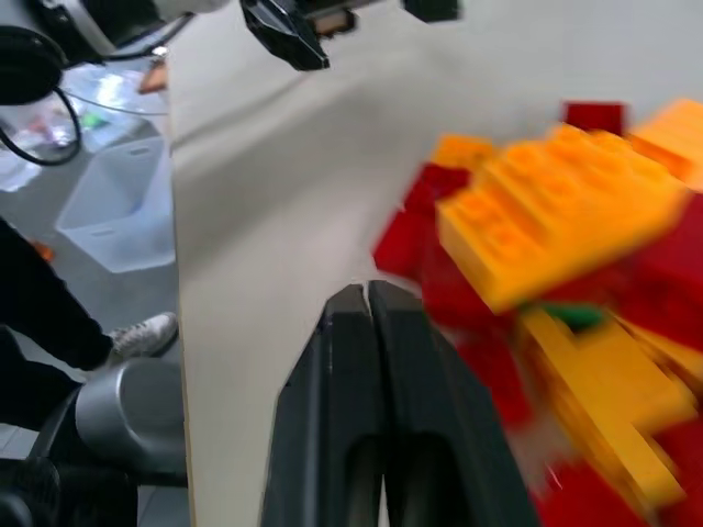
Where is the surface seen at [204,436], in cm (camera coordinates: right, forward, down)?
(-5.9, 18.2, 7.4)

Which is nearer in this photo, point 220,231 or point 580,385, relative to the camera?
point 580,385

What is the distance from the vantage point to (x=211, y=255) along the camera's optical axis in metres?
0.252

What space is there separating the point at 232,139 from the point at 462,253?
245mm

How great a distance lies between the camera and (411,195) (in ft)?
0.658

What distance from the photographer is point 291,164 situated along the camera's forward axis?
28.1 centimetres

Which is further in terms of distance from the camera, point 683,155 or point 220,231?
point 220,231

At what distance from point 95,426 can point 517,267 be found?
38.7cm

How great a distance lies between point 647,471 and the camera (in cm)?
10.9

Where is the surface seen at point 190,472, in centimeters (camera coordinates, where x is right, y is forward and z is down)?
(-6.3, 17.6, 8.6)

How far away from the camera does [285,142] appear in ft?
0.987

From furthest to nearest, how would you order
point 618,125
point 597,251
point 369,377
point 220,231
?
1. point 220,231
2. point 618,125
3. point 597,251
4. point 369,377

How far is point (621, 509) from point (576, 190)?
8.7cm

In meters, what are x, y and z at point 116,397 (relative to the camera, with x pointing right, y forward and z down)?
(-0.194, 0.366, 0.115)

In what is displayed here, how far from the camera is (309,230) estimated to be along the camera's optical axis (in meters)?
0.237

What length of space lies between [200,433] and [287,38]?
185 millimetres

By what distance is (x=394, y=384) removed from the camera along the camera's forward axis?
63mm

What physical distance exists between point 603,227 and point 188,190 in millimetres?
260

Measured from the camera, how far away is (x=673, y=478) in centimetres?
10.7

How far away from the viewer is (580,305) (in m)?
0.135

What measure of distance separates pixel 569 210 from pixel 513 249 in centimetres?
1.9

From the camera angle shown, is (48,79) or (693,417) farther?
(48,79)

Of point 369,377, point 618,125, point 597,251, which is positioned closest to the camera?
point 369,377
